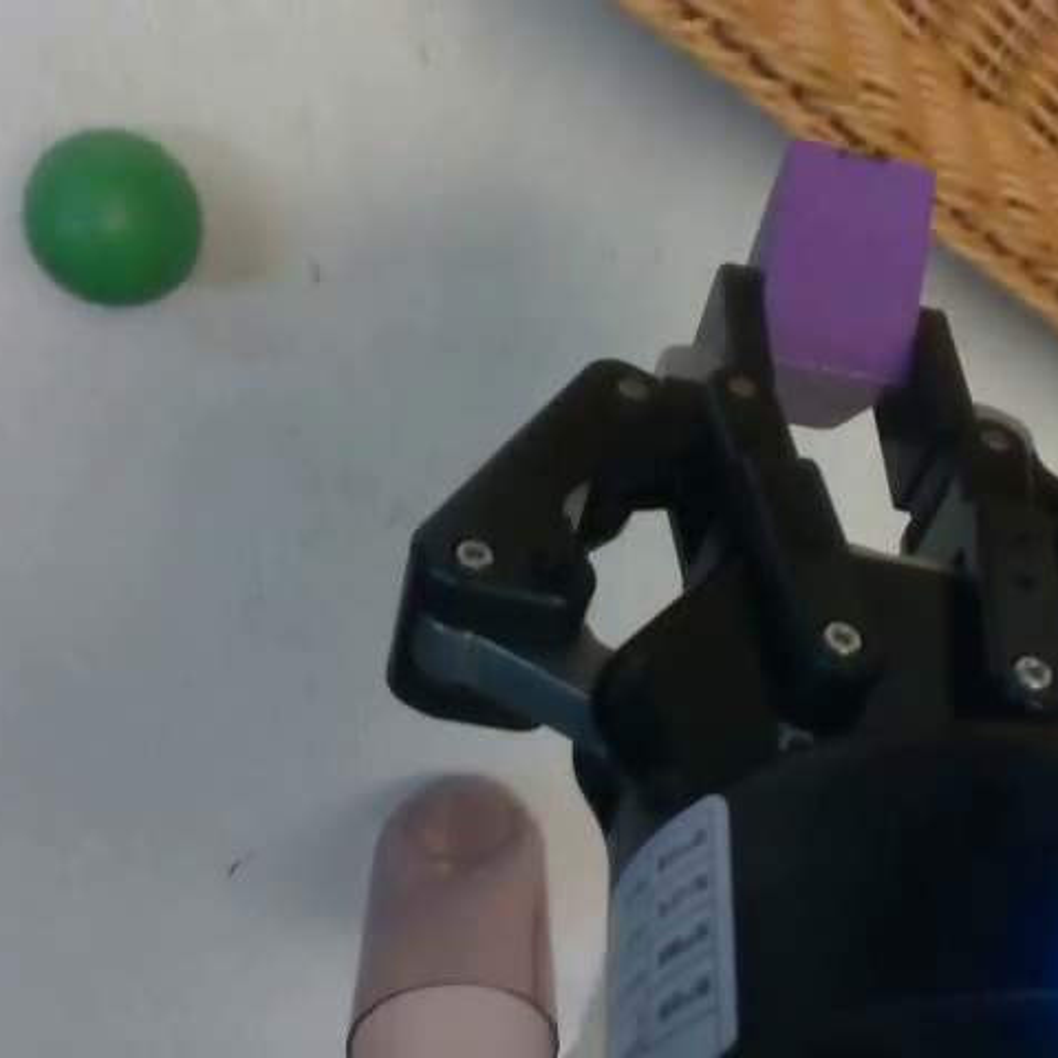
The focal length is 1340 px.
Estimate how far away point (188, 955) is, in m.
0.541
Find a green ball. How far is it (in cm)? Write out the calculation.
Position in the image: (113, 214)
Edge pixels: (112, 131), (112, 305)
Size in pixels = 305 - 131 = 174 px
True size ~ 4.3 cm
Distance from the camera = focal length * true size / size in pixels = 1340 * 4.3 / 174 = 33.1 cm
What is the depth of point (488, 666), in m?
0.155
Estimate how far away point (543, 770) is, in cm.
49.8
